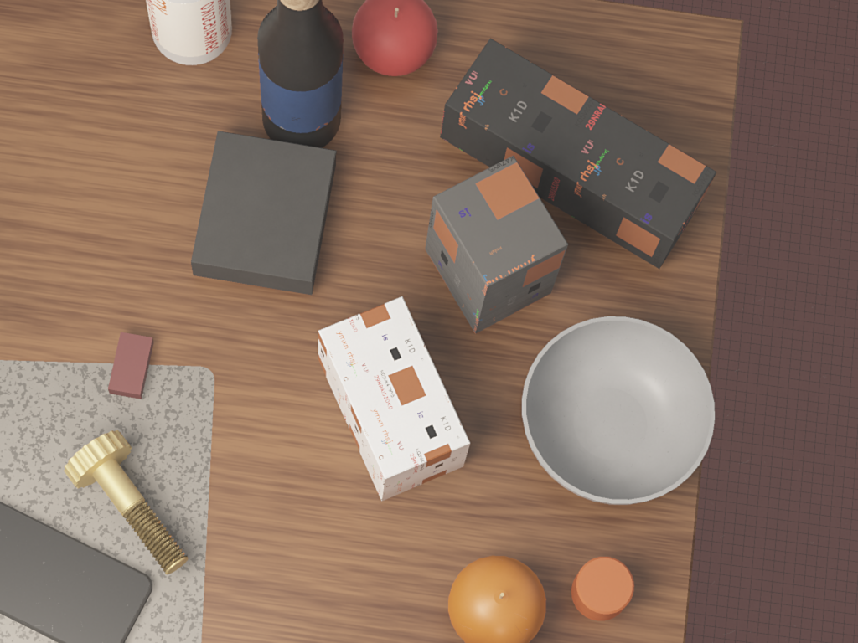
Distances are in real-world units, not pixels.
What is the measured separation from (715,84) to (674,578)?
0.390 m

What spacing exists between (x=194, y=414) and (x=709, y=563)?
0.861 meters

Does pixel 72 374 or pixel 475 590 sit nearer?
pixel 475 590

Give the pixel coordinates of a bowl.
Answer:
(617, 410)

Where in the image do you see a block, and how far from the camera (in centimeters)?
[131, 365], 149.3 centimeters

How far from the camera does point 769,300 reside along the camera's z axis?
2.287 metres

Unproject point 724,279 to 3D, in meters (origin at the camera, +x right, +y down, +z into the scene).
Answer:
(0.328, -0.047, 2.291)

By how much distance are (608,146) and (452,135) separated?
124 millimetres

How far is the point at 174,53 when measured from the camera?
5.132 feet

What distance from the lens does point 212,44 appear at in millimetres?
1558

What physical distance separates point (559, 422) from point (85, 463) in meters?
0.342

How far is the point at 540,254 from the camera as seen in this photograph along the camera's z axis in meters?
1.429

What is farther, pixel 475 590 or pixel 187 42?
pixel 187 42

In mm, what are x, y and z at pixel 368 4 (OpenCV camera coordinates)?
(-46, -238, 1547)

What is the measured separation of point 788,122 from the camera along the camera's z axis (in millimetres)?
2352

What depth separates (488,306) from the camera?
1471 mm

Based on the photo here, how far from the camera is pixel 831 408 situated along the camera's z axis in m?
2.253

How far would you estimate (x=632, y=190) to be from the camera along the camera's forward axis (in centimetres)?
149.8

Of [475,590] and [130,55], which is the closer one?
[475,590]
